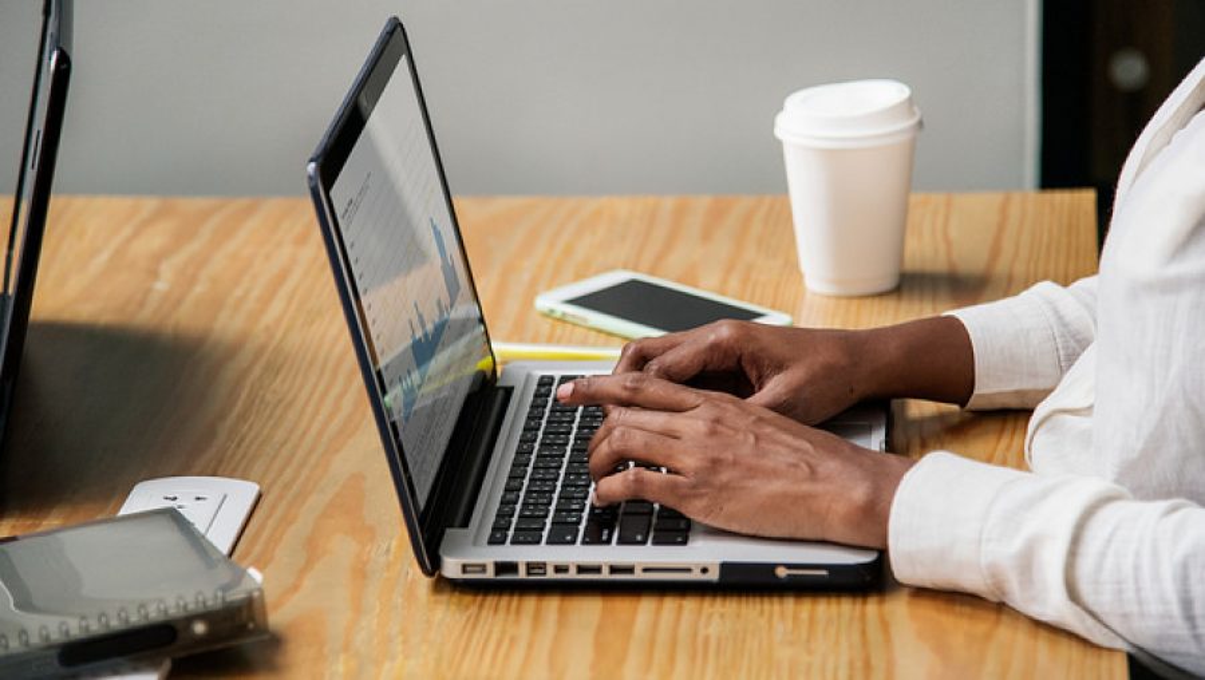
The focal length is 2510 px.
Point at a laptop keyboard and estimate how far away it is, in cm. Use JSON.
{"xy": [569, 487], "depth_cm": 117.5}
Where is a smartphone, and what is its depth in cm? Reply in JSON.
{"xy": [646, 307], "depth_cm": 143.4}
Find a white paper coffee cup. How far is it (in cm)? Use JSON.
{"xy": [849, 182], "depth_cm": 143.3}
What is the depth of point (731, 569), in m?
1.103
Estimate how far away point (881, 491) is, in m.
1.113
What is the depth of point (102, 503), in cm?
122.8
